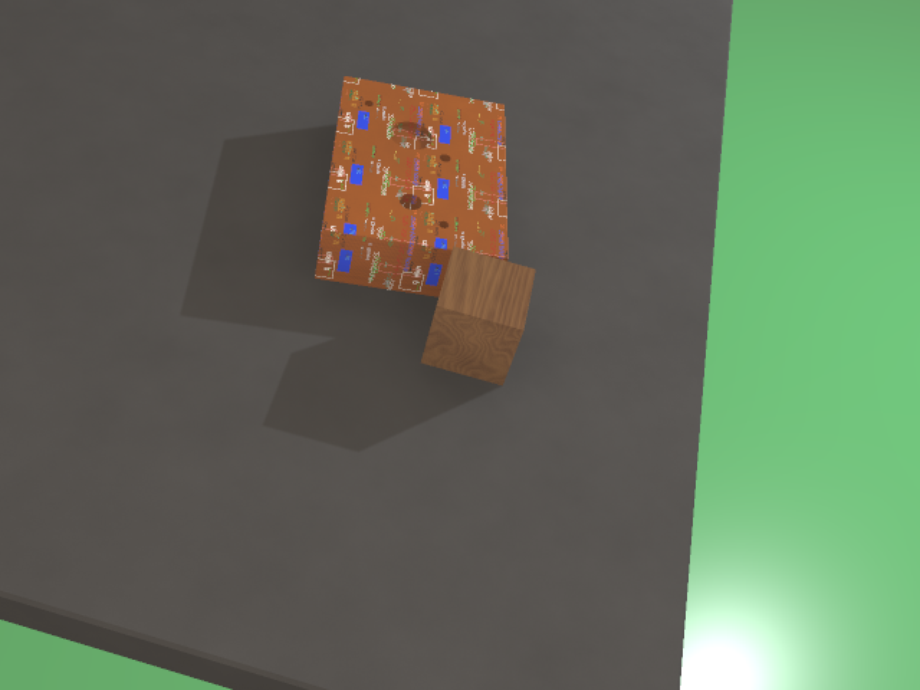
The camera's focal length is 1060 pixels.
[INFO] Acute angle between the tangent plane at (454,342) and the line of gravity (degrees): 0°
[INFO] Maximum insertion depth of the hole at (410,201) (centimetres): 0.7cm
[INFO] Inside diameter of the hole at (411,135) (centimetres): 2.9cm
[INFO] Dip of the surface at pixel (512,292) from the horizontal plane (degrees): 0°
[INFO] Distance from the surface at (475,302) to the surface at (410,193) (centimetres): 10.3cm
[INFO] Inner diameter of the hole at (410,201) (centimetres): 1.5cm
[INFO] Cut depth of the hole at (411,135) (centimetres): 0.4cm
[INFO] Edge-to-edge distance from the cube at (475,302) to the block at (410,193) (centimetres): 0.6cm
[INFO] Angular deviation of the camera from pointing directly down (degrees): 42°
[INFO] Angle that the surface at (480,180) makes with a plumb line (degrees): 90°
